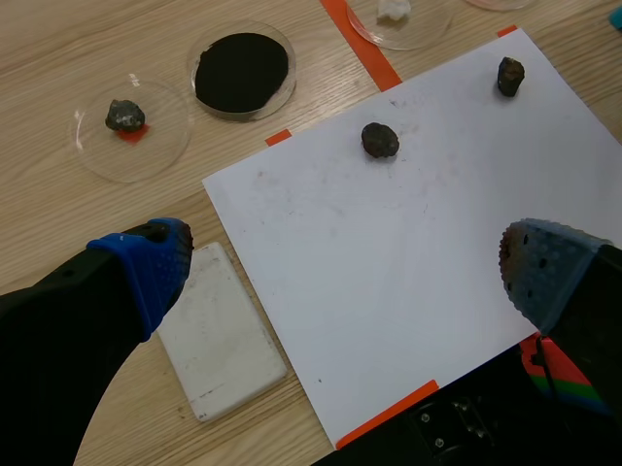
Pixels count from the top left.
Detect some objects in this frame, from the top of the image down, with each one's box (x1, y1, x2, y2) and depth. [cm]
orange tape strip: [320, 0, 401, 91], 31.8 cm
clear petri dish: [347, 0, 452, 50], 32.6 cm
white paper sheet: [204, 31, 622, 445], 27.5 cm
black powder: [195, 33, 289, 113], 31.1 cm
dark rock: [498, 57, 525, 97], 29.3 cm
clear petri dish: [71, 74, 190, 183], 29.5 cm
dark rock: [105, 100, 146, 132], 29.1 cm
dark rock: [362, 122, 399, 158], 28.0 cm
orange tape strip: [265, 129, 292, 147], 29.9 cm
orange tape strip: [336, 380, 439, 449], 24.8 cm

